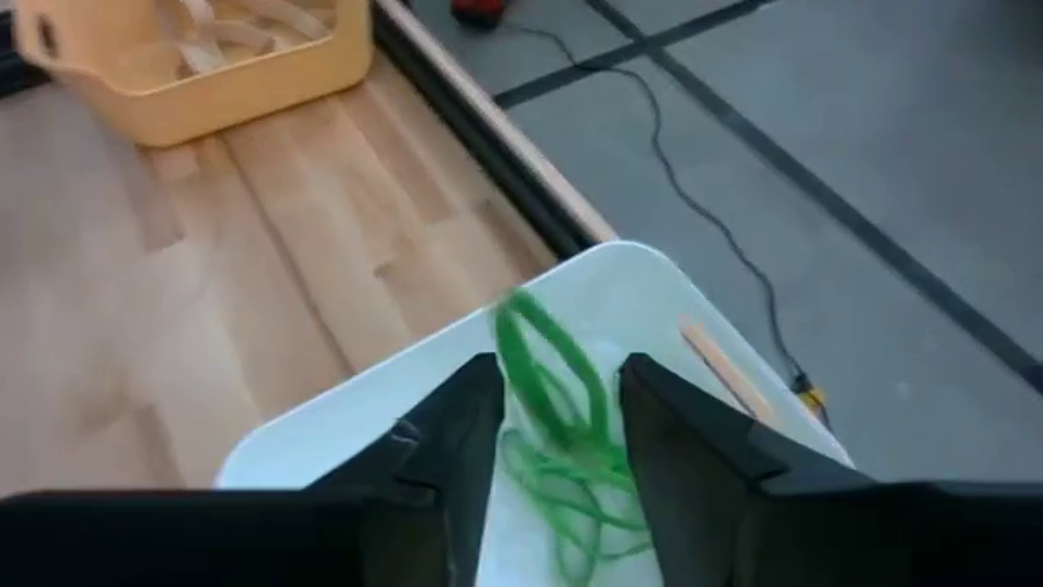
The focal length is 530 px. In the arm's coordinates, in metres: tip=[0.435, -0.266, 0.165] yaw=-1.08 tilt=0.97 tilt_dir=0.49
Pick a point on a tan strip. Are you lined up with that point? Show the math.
Tan strip: pixel (727, 367)
Spot straight below the gripper: (539, 531)
Gap right in the image ~ 0.077 m
Gap up in the image ~ 0.053 m
Image right, in the arm's axes = (cos(yaw), sin(yaw)) = (cos(-1.08), sin(-1.08)) = (0.471, -0.882)
Image up, in the arm's axes = (-sin(yaw), cos(yaw)) = (0.882, 0.471)
Move = gap right * image right + gap up * image up = 0.077 * (0.471, -0.882) + 0.053 * (0.882, 0.471) = (0.083, -0.043) m
Target = tip + move = (0.435, -0.266) + (0.083, -0.043) = (0.518, -0.309) m
Length of the move = sqrt(0.083**2 + (-0.043)**2) = 0.093 m
Lined up (within 0.02 m)? 0.093 >= 0.02, so no
